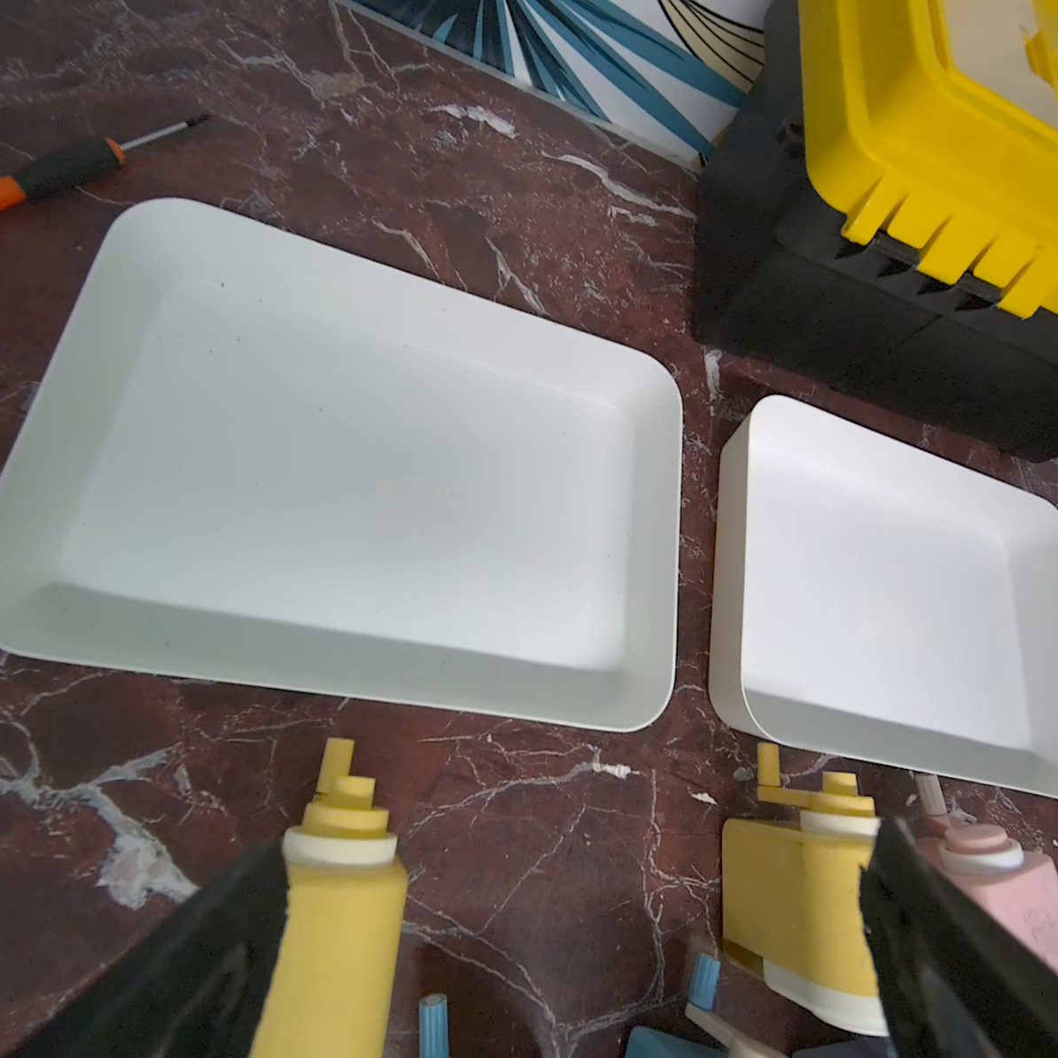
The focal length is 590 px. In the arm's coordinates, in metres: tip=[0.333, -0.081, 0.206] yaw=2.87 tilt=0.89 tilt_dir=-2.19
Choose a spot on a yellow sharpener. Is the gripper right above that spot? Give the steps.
Yellow sharpener: at (341, 908)
Where the gripper would land: (402, 797)
Error right in the picture ≈ -0.027 m
Error up in the picture ≈ -0.023 m
Picture right, in the arm's axes = (cos(yaw), sin(yaw)) = (cos(2.87), sin(2.87)) = (-0.963, 0.268)
Picture up, in the arm's axes = (-sin(yaw), cos(yaw)) = (-0.268, -0.963)
Move = error right * picture right + error up * picture up = -0.027 * (-0.963, 0.268) + (-0.023) * (-0.268, -0.963) = (0.032, 0.015) m
New position = tip + move = (0.333, -0.081) + (0.032, 0.015) = (0.365, -0.066) m
Length of the move = sqrt(0.032^2 + 0.015^2) = 0.035 m
Lined up (within 0.02 m)? 0.035 >= 0.02, so no
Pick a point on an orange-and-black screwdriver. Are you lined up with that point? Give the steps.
Orange-and-black screwdriver: at (3, 187)
Where the gripper would land: (402, 797)
Error right in the picture ≈ -0.196 m
Error up in the picture ≈ 0.238 m
Picture right, in the arm's axes = (cos(yaw), sin(yaw)) = (cos(2.87), sin(2.87)) = (-0.963, 0.268)
Picture up, in the arm's axes = (-sin(yaw), cos(yaw)) = (-0.268, -0.963)
Move = error right * picture right + error up * picture up = -0.196 * (-0.963, 0.268) + 0.238 * (-0.268, -0.963) = (0.125, -0.282) m
New position = tip + move = (0.333, -0.081) + (0.125, -0.282) = (0.458, -0.363) m
Length of the move = sqrt(0.125^2 + (-0.282)^2) = 0.308 m
Lined up (within 0.02 m)? 0.308 >= 0.02, so no
